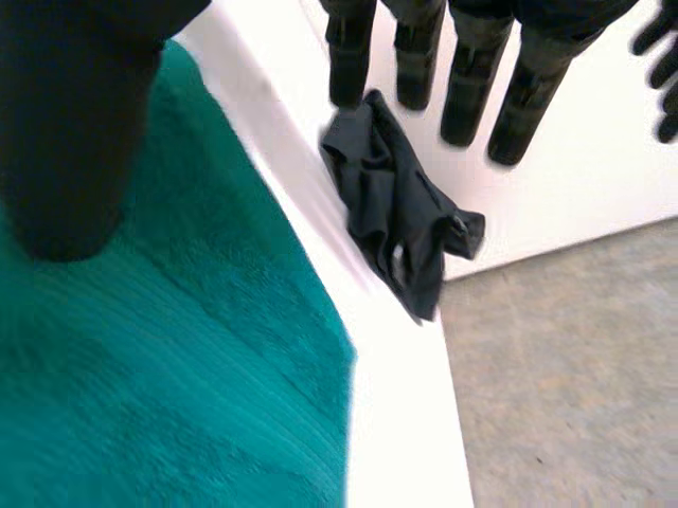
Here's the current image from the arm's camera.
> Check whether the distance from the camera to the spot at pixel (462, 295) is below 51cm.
no
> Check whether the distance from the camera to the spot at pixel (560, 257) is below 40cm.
no
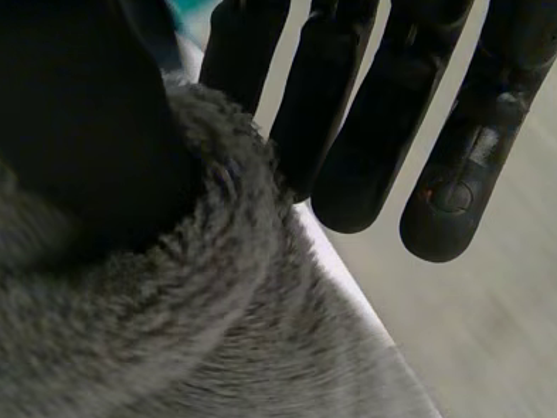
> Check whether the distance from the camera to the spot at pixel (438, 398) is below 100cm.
yes
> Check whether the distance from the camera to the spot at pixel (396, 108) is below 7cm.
no
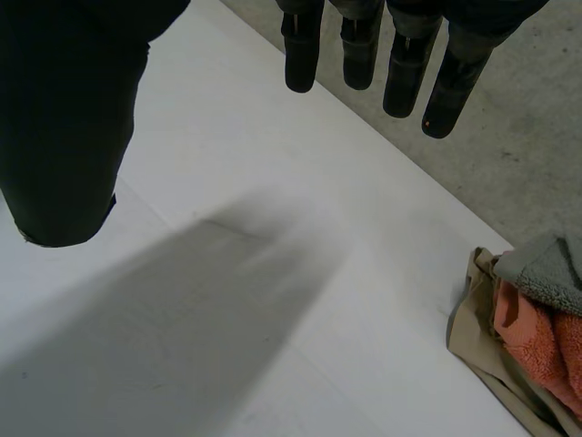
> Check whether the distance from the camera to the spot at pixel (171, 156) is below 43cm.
yes
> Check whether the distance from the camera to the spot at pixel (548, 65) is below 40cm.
no
